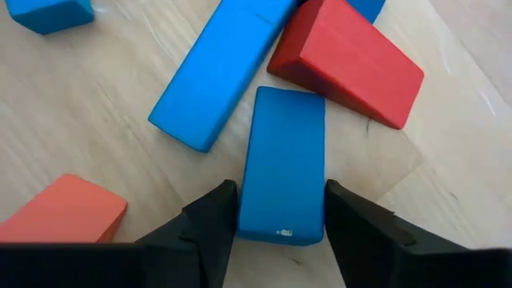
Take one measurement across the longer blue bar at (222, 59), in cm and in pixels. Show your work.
Actual size ≈ 2.5 cm
Endpoints: (195, 42), (252, 78)
Size in the image = √((252 − 195)² + (78 − 42)²) = 67 px
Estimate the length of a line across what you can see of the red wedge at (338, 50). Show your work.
Actual size ≈ 6.4 cm
Endpoints: (285, 26), (419, 87)
Size in the image = √((419 − 285)² + (87 − 26)²) = 147 px
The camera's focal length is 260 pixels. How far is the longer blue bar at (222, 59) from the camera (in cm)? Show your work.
Distance from the camera = focal length × actual size / size in the image = 260 × 2.5 / 67 = 9.7 cm
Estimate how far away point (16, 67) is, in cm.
10.6
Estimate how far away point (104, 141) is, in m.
0.107
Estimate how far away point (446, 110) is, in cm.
11.5
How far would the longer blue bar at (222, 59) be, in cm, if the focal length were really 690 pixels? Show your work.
Distance from the camera = focal length × actual size / size in the image = 690 × 2.5 / 67 = 25.7 cm
